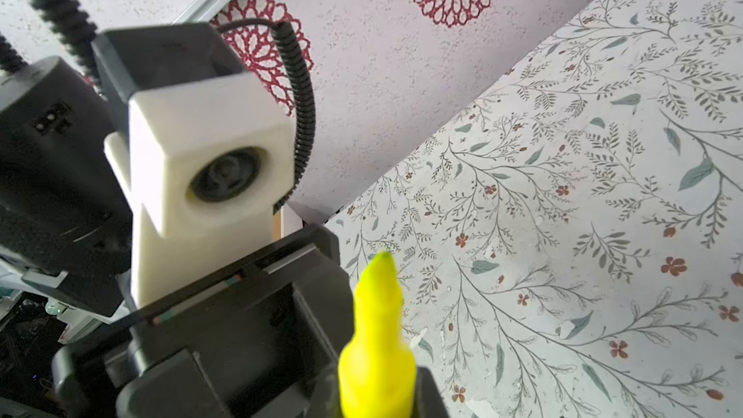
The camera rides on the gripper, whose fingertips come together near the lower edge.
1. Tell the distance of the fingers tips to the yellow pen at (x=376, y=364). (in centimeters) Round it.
3
